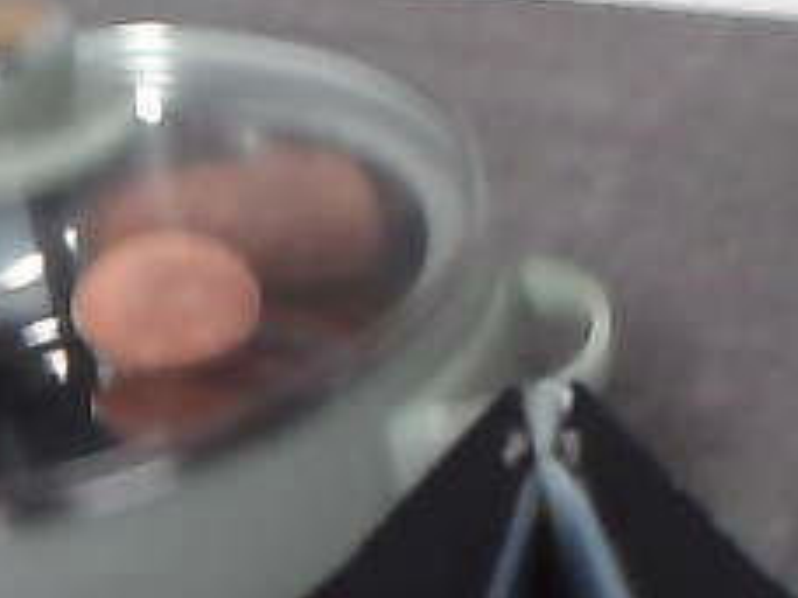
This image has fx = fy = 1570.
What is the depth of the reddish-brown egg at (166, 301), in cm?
49.2
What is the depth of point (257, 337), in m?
0.504
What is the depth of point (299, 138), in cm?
48.3
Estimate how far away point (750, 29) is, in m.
0.832
